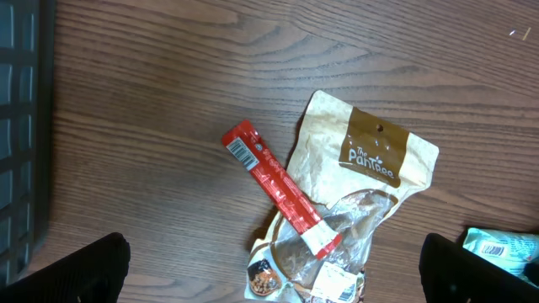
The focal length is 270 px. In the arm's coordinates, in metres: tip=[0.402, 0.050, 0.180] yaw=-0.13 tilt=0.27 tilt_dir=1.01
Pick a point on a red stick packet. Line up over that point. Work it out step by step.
Red stick packet: pixel (242, 140)
Going straight down, the gripper lands at: (248, 148)
Error right in the image ≈ -0.006 m
Error up in the image ≈ 0.008 m
Image right, in the arm's axes = (cos(yaw), sin(yaw)) = (cos(-0.13), sin(-0.13)) = (0.992, -0.130)
Image up, in the arm's axes = (-sin(yaw), cos(yaw)) = (0.130, 0.992)
Move = error right * image right + error up * image up = -0.006 * (0.992, -0.130) + 0.008 * (0.130, 0.992) = (-0.005, 0.009) m
Goal = tip + move = (0.402, 0.050) + (-0.005, 0.009) = (0.397, 0.059) m
Length of the move = sqrt((-0.005)^2 + 0.009^2) = 0.010 m
Lined up to begin with (within 0.02 m)? 0.010 < 0.02, so yes
